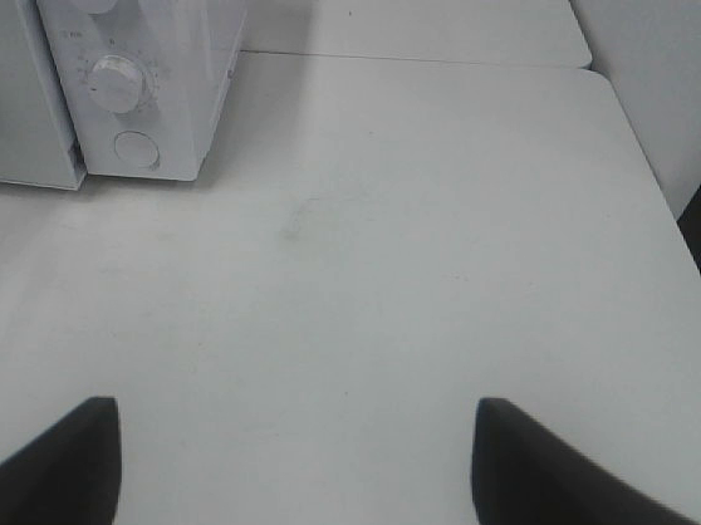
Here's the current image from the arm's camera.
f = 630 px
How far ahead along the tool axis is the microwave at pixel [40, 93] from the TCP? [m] 0.395 m
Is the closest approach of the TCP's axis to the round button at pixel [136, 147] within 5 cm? No
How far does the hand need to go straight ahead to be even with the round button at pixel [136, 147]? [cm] 40.8 cm
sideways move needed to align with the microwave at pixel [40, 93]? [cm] Left 18.6 cm
